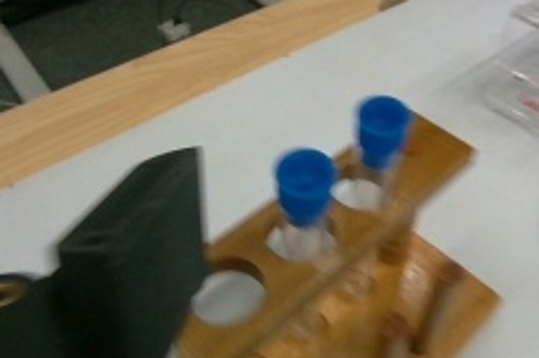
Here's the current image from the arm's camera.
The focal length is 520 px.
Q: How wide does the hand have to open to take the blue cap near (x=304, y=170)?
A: 1.4 cm
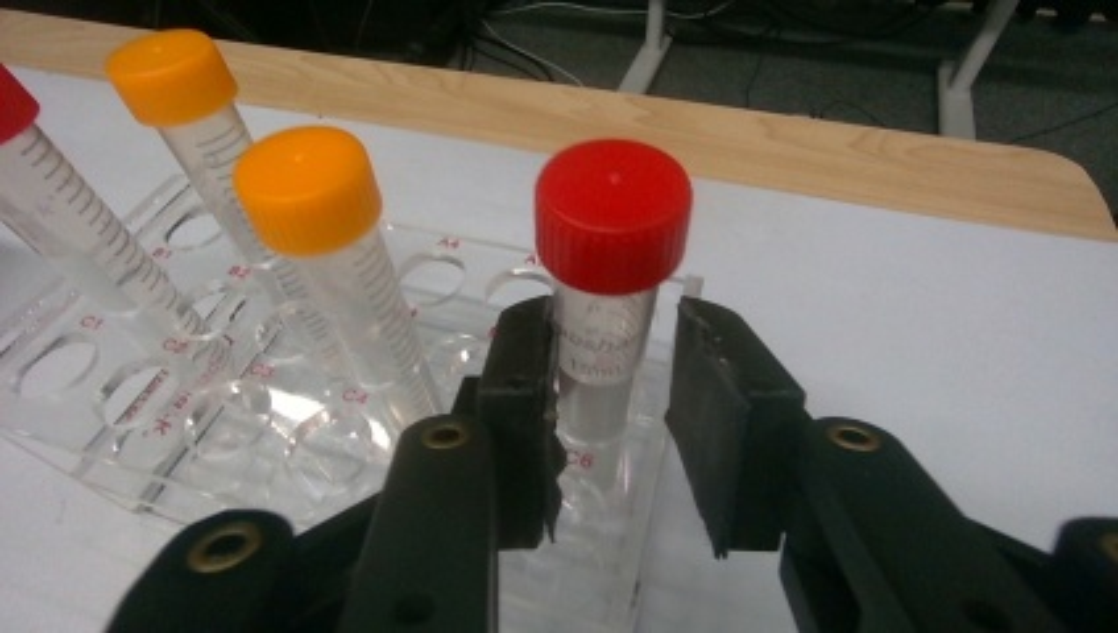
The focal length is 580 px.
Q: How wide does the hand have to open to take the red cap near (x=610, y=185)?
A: 1.6 cm
